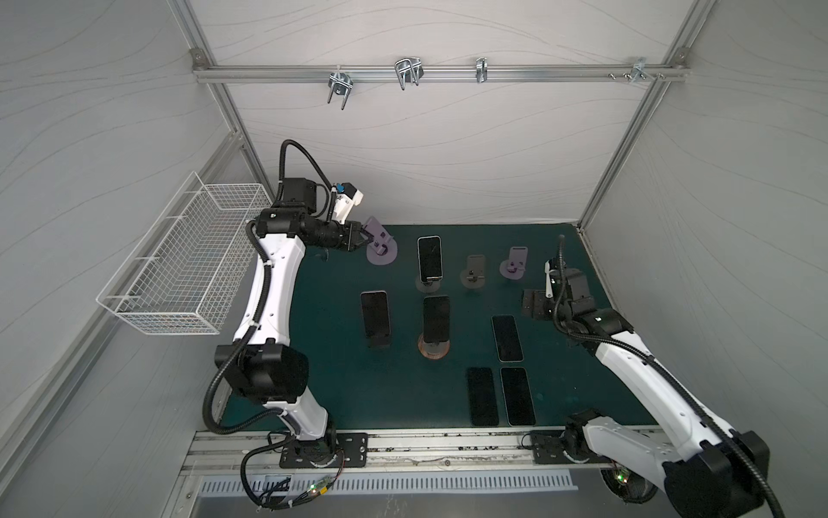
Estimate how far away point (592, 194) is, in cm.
118.0
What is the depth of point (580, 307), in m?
0.608
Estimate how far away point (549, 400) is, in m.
0.829
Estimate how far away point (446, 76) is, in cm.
82.1
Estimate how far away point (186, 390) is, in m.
0.753
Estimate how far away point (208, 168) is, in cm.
82.1
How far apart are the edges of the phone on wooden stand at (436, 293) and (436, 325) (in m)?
0.092
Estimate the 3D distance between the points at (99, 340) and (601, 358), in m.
0.844
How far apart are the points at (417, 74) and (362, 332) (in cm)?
67.7
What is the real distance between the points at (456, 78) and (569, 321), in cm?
64.4
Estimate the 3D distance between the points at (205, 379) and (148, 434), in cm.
17.9
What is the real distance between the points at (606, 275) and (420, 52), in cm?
96.6
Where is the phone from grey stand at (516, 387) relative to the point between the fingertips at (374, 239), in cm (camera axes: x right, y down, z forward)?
36.7, 39.1, 7.9
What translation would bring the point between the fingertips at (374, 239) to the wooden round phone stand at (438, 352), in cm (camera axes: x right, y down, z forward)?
16.2, 31.7, 14.5
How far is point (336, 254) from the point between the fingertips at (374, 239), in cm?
11.2
